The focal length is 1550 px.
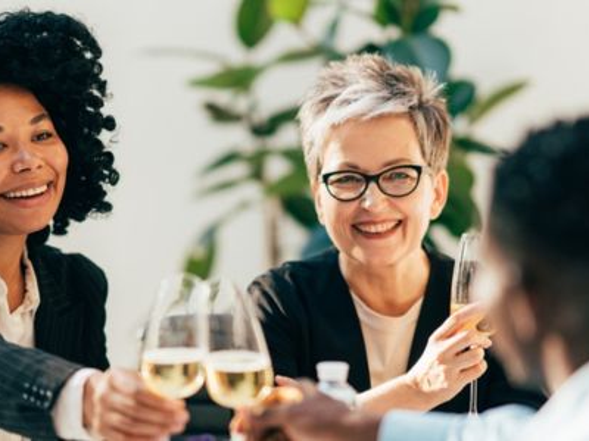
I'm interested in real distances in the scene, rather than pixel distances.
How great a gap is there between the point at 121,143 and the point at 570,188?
4.15 m

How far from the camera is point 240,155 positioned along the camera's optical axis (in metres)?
4.98

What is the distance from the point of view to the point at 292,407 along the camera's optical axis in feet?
5.61

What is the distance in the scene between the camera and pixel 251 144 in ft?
18.2

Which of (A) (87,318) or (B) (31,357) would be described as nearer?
(B) (31,357)

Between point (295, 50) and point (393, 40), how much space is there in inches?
17.5

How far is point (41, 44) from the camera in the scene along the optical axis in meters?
2.63

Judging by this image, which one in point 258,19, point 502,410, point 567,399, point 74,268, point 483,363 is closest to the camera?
point 567,399

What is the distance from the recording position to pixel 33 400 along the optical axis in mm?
1962

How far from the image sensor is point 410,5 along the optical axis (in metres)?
4.70

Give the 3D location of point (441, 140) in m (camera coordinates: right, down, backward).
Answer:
(0.26, -0.14, -2.74)

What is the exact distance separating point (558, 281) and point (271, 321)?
1.35 meters

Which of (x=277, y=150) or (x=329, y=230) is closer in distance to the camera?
(x=329, y=230)

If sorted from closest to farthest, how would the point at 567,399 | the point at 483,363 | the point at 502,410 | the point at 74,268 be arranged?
the point at 567,399, the point at 502,410, the point at 483,363, the point at 74,268

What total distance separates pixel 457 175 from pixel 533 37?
1.05 metres

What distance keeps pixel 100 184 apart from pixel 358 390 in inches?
23.3

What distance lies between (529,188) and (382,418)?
43 centimetres

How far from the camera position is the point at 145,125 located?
5.43 metres

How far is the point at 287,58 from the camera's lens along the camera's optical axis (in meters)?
4.76

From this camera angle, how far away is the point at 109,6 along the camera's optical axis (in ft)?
17.9

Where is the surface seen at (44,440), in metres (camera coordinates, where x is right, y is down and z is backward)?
(-0.39, 0.34, -2.41)

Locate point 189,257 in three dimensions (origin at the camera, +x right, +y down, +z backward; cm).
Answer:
(-34, 12, -506)

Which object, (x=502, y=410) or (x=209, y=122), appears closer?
(x=502, y=410)
